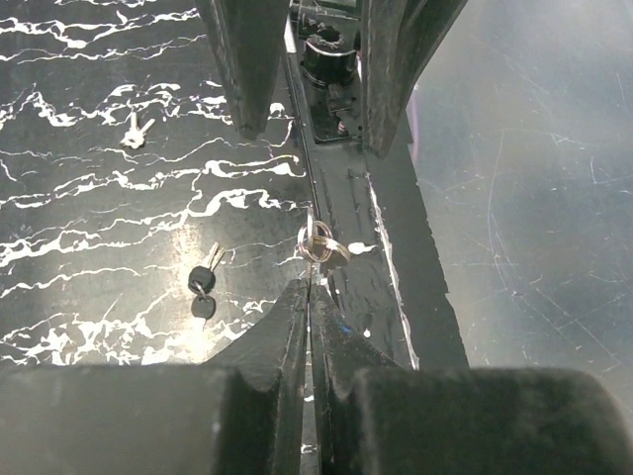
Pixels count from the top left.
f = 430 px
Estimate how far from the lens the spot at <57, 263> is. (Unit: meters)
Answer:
0.432 m.
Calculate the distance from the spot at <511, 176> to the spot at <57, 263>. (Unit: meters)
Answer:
0.507 m.
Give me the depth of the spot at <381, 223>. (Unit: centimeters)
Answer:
47.0 cm.
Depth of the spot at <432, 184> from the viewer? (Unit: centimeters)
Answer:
48.9 cm.
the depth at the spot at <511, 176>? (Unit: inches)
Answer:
19.7 in.
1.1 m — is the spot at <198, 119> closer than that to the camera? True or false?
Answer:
True.
